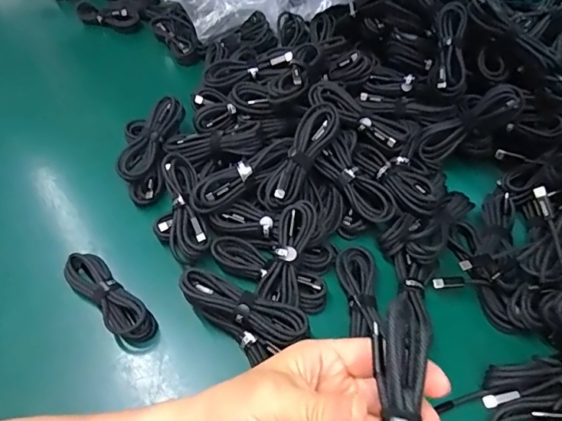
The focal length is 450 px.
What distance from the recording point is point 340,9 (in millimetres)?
594

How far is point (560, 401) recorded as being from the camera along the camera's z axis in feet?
1.073

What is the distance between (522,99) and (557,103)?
0.152 ft

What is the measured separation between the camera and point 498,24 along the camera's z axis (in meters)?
0.476

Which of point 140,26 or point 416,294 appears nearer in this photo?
point 416,294

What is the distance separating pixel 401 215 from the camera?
42.5 centimetres

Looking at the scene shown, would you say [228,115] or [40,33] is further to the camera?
[40,33]

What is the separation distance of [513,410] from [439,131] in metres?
0.273

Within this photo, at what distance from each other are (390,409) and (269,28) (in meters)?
0.515

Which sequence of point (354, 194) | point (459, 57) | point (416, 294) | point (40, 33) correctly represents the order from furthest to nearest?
1. point (40, 33)
2. point (459, 57)
3. point (354, 194)
4. point (416, 294)

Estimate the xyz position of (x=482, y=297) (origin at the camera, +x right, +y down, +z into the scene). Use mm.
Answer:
(179, 77, 402)

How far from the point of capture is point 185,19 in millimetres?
688

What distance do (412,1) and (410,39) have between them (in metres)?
0.042

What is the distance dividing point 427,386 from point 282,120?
32.3 centimetres

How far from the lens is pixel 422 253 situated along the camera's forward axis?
0.395 metres

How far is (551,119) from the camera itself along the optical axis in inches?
18.46

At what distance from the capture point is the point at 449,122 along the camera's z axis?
48.2 centimetres

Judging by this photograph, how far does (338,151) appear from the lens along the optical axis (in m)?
0.450

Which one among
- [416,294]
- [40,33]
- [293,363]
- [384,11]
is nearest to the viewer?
[293,363]

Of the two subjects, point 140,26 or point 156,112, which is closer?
point 156,112

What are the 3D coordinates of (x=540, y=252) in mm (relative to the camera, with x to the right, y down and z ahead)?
(214, 35, 372)

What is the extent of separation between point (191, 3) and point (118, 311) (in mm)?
457

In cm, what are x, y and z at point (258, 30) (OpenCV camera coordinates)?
(-3.0, -24.0, 60.3)
